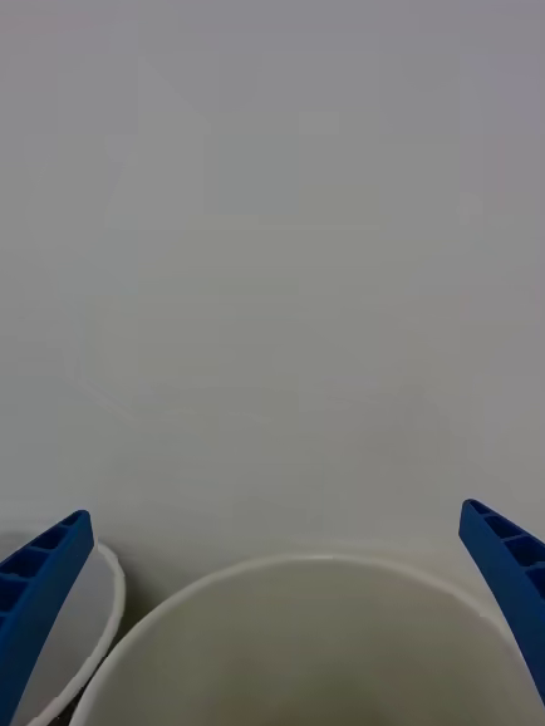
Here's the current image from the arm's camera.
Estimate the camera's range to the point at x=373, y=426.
roughly 26.0 centimeters
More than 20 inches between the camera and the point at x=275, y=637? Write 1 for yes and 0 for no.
0
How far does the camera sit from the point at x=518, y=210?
roughly 22.9 centimeters
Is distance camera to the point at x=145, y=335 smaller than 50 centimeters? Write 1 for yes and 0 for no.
1
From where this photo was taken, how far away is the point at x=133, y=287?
roughly 27.3 centimeters
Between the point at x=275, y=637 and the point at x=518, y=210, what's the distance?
roughly 26.1 centimeters
